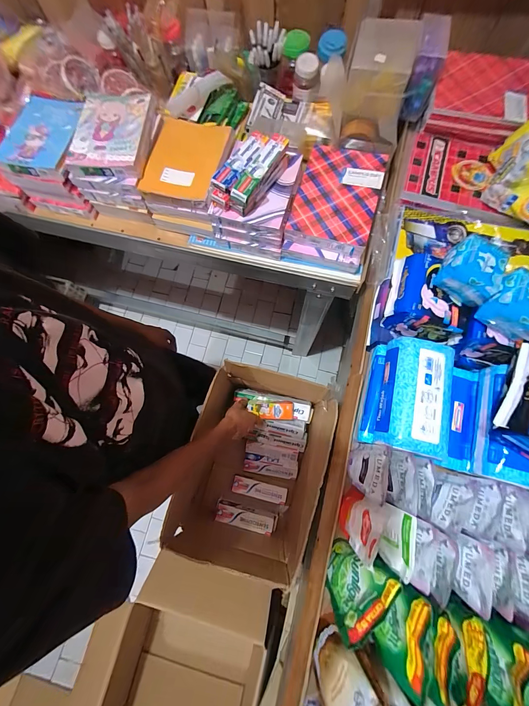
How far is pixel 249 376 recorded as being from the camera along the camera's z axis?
0.699 meters

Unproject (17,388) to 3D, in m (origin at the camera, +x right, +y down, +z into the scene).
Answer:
(-0.204, 0.029, 0.229)

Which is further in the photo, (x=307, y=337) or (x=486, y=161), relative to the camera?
(x=307, y=337)

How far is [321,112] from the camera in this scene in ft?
2.236

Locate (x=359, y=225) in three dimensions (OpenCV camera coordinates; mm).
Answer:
(204, -273, 591)

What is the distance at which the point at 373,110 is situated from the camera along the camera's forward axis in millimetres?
607

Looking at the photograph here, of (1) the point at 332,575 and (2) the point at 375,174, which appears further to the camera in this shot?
(2) the point at 375,174

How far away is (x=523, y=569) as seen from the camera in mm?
412

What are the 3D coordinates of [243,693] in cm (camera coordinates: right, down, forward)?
(-5.4, 87.0, 70.9)

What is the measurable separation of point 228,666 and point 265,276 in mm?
1024

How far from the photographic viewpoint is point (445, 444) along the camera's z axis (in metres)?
0.435

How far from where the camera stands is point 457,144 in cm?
67.9

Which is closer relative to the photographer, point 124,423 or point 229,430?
point 124,423

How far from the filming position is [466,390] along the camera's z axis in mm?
535

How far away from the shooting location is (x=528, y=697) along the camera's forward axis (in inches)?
14.73

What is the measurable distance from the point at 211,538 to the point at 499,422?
63.8 centimetres

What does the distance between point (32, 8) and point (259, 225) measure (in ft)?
3.599

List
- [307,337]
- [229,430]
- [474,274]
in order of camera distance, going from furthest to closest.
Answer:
[307,337] → [229,430] → [474,274]

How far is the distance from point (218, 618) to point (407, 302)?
72.8 centimetres

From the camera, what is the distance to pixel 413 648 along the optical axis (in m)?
0.356

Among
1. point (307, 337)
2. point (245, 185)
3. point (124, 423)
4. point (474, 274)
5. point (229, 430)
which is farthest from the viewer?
point (307, 337)

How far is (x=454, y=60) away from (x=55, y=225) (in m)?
1.060

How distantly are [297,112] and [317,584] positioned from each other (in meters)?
1.067
